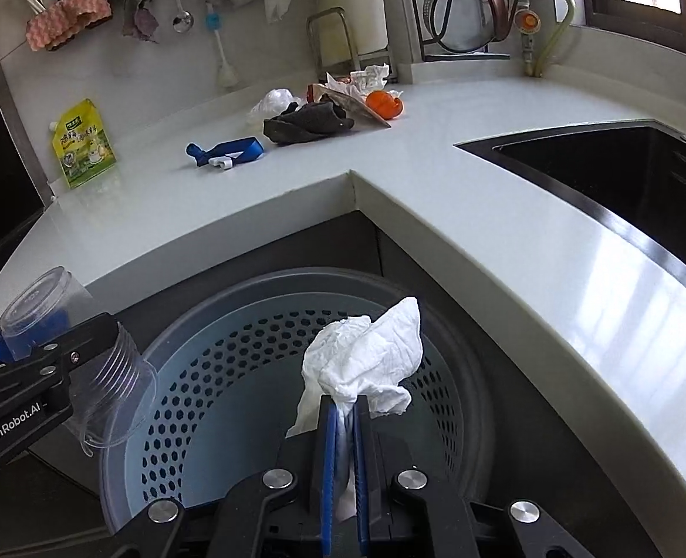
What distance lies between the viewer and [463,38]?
0.533 metres

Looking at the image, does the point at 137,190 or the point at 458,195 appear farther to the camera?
the point at 137,190

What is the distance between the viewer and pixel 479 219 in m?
0.195

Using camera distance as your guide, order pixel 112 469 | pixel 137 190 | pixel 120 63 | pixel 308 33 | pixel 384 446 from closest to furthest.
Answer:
pixel 384 446
pixel 112 469
pixel 137 190
pixel 120 63
pixel 308 33

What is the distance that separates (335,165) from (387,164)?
0.044 metres

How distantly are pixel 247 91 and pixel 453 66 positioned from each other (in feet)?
1.436

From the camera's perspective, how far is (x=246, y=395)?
34.5cm

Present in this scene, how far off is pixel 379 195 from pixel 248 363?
20.2 centimetres

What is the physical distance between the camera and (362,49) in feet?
1.744

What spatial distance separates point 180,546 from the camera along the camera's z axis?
5.5 cm

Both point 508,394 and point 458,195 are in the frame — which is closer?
point 508,394

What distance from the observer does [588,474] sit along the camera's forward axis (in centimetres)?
12.7

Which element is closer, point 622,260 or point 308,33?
point 622,260

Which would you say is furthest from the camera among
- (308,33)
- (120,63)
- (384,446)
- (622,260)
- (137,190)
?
(308,33)

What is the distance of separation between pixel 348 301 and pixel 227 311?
10.5cm

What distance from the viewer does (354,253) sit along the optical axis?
33.7cm

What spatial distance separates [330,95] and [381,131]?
10.0 centimetres

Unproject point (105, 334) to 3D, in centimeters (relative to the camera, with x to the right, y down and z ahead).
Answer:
(-11.7, 2.4, 14.9)

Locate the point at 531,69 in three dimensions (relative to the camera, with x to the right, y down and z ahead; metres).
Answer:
(0.394, -0.463, 0.600)

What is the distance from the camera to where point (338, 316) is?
0.309 m

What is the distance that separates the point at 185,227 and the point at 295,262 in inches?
3.92

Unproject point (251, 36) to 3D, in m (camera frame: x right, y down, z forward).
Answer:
(-0.196, -0.544, 0.649)

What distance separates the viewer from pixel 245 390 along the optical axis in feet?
1.123
